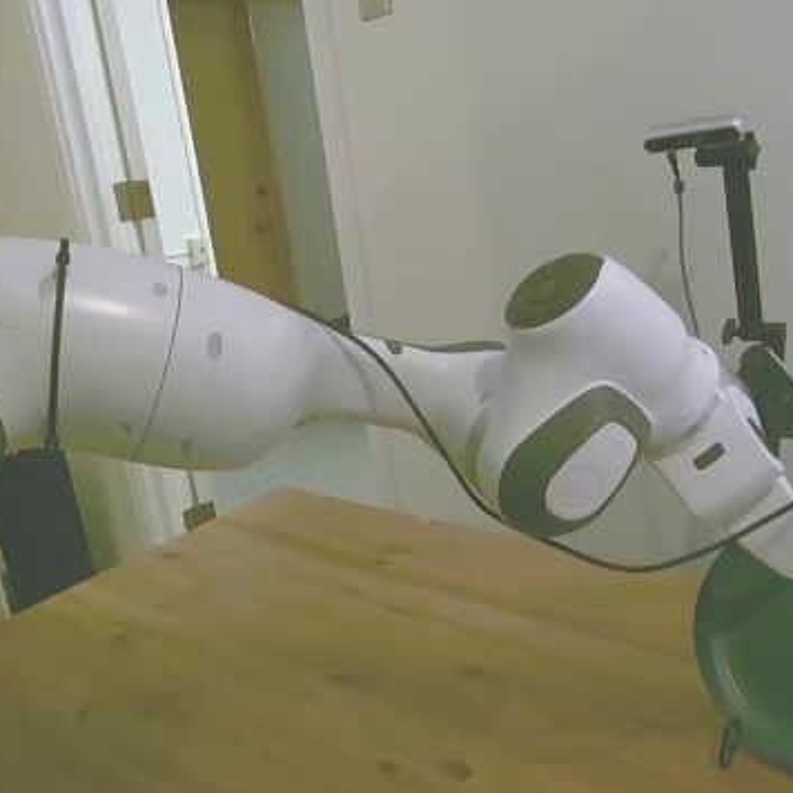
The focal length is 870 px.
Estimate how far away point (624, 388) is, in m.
0.538
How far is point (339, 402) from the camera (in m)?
0.583
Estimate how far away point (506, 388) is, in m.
0.549
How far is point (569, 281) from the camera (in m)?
0.530
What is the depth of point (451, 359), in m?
0.647
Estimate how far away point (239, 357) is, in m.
0.431
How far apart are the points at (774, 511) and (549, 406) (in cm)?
16.4
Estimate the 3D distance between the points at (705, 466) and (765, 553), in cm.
6.9
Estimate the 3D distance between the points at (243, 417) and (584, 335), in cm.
21.2
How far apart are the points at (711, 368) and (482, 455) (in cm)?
16.3
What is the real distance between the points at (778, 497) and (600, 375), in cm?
14.2
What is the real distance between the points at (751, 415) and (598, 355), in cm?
12.7
